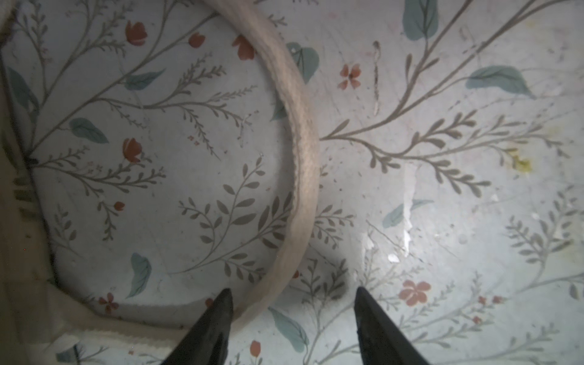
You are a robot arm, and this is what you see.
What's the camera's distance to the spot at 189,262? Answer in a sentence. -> From where the picture was taken, the spot at 189,262 is about 11.3cm away.
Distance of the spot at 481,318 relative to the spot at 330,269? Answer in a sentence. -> The distance separating the spot at 330,269 and the spot at 481,318 is roughly 7.6cm.
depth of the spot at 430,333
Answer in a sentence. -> From the lens, the spot at 430,333 is about 10.4cm away.
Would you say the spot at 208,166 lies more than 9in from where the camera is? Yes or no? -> no
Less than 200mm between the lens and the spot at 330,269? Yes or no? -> yes
